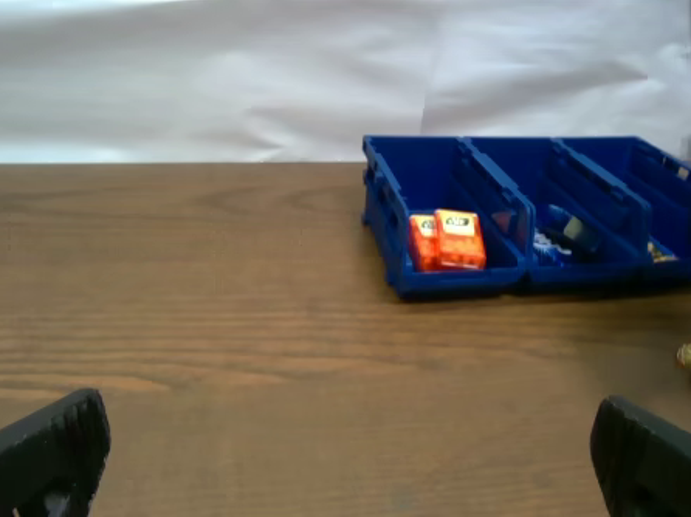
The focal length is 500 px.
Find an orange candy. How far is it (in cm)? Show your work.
Pixel: (459, 228)
Edge pixels: (438, 241), (481, 237)
Span in the image = √((481 - 438)² + (241 - 237)²) = 43 px
Actual span ≈ 3.5 cm
Depth = focal length × actual span / span in the image = 500 × 3.5 / 43 = 40.7 cm
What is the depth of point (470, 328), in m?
0.374
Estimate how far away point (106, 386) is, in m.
0.310
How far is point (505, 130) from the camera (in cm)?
62.5
